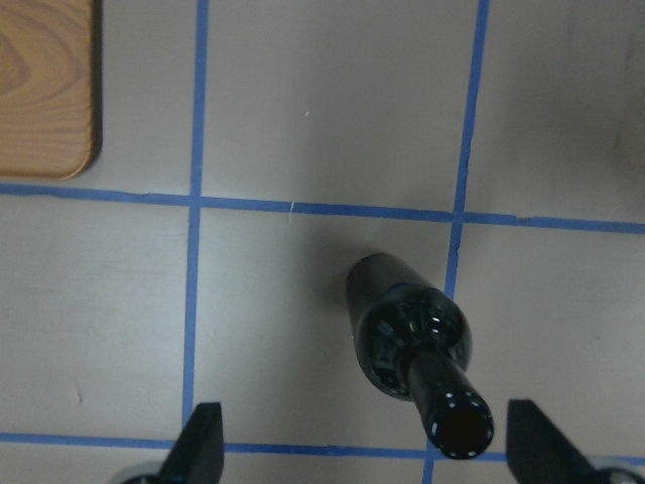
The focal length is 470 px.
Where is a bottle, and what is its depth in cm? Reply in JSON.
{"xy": [410, 332], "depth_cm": 26.4}
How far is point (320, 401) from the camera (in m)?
0.45
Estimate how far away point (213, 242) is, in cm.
42.5
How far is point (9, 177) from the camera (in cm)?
41.1
